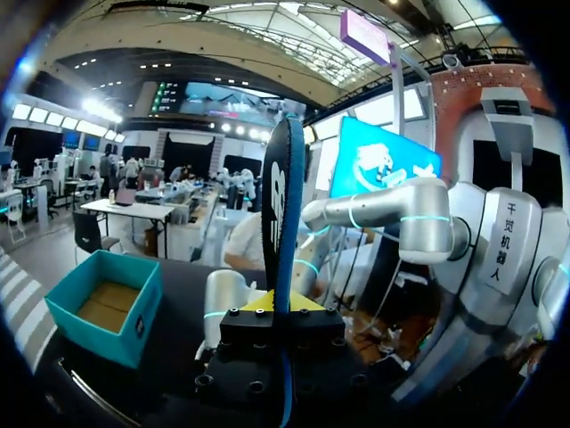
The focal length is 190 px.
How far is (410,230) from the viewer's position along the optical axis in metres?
0.322

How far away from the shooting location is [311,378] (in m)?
0.047

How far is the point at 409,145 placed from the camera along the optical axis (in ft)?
3.906

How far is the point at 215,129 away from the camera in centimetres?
558.1

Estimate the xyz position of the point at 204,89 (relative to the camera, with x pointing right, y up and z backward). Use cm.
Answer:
(-280.8, 457.4, -512.3)

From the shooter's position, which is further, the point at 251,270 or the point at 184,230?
the point at 184,230

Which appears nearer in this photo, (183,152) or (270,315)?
(270,315)

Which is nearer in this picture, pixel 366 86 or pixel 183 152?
pixel 366 86

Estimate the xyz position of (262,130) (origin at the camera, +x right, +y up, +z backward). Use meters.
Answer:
(-0.694, 2.886, -5.714)

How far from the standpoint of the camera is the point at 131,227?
2688 millimetres

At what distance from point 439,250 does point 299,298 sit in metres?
0.351

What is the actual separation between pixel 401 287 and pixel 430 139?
188.9 centimetres

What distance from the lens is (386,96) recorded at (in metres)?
2.360

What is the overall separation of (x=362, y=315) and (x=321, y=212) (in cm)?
181.5

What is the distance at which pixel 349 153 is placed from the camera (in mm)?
1246

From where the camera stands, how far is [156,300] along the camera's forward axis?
487 mm

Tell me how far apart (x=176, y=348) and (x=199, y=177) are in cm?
602.3

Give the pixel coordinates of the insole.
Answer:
(282, 223)
